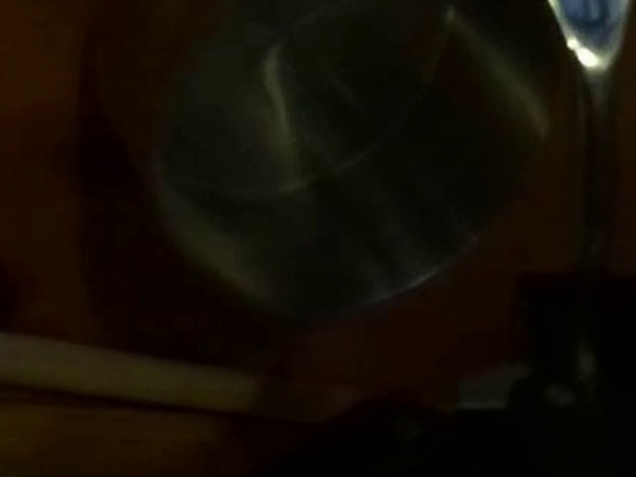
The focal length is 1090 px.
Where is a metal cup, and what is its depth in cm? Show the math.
Position in the image: (332, 64)
Edge pixels: (125, 32), (518, 185)
Size in the image = sqrt((518 - 125)^2 + (185 - 32)^2) = 422 px
True size: about 8.7 cm
Distance from the camera = focal length * true size / size in the image = 1090 * 8.7 / 422 = 22.5 cm
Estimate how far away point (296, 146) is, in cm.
22.3
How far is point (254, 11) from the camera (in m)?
0.182
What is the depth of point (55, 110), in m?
0.238
